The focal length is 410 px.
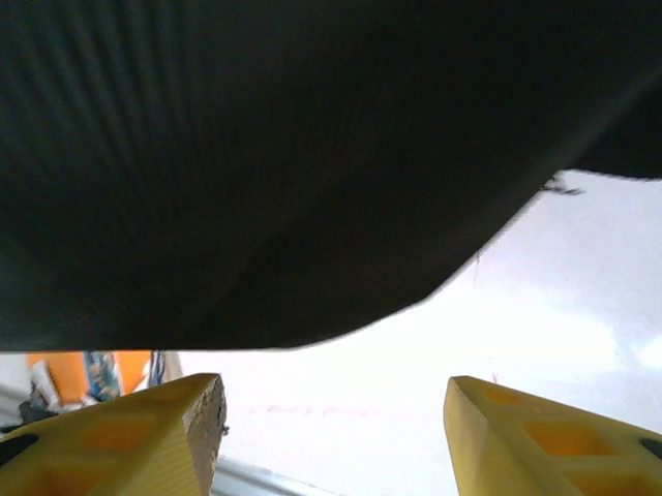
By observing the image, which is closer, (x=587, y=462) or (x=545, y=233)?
(x=587, y=462)

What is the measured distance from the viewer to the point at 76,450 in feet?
0.20

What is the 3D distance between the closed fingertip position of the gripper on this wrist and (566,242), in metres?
0.16

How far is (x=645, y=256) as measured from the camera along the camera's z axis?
184 mm

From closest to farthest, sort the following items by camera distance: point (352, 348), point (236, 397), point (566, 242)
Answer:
1. point (566, 242)
2. point (352, 348)
3. point (236, 397)

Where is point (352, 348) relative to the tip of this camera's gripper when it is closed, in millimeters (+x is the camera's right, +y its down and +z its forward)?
(14, 32, 172)

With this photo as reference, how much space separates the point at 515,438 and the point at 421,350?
0.18 metres

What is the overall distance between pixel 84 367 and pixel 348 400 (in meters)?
0.28

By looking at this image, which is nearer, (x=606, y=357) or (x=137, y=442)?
(x=137, y=442)

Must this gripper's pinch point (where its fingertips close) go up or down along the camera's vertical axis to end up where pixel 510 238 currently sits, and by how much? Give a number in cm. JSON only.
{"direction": "up", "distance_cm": 3.9}

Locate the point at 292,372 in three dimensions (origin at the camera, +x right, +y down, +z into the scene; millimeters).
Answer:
(-27, 90, 293)

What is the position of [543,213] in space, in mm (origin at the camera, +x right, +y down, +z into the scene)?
(105, -17, 197)

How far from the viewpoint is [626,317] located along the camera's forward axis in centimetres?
19.4

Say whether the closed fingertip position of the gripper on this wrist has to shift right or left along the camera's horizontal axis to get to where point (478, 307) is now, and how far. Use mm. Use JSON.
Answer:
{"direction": "right", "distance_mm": 81}

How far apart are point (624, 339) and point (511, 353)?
53 mm

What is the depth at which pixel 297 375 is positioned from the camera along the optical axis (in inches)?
11.51

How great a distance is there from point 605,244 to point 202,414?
0.633ft

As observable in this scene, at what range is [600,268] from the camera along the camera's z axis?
0.19 m

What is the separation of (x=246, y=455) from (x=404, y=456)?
144mm

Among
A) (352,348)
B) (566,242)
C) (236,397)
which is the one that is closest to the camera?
(566,242)

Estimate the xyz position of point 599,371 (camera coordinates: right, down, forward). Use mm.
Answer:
(138, 63, 205)

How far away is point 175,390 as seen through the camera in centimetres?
8.1

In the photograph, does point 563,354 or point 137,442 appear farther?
point 563,354

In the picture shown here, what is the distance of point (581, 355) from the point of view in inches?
8.15

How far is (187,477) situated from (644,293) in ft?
0.68

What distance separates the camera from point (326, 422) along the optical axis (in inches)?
11.53

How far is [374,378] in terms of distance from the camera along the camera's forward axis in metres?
0.27
